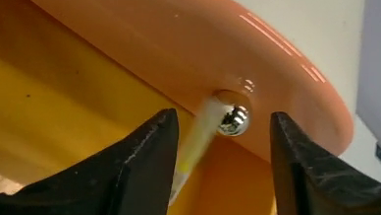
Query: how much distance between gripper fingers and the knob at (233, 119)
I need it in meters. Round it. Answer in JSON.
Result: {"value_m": 0.03}
